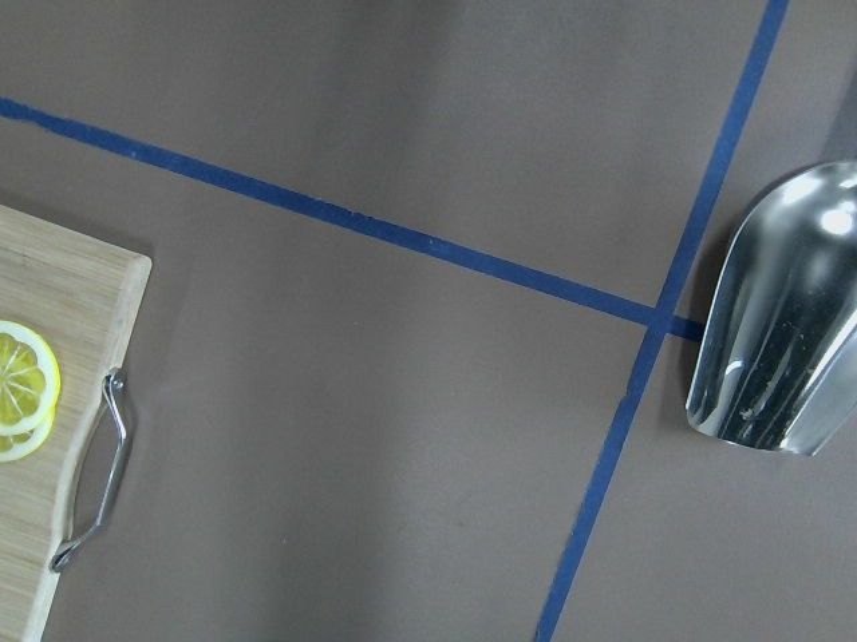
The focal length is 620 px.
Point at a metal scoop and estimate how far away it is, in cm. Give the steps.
Position in the image: (780, 314)
Edges: (771, 185), (771, 450)
Apparent size = 450 - 185 = 265 px
Real size ~ 13.0 cm
Depth = focal length * real size / apparent size = 620 * 13.0 / 265 = 30.4 cm
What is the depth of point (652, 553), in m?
0.334
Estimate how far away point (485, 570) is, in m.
0.338
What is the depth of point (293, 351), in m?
0.330
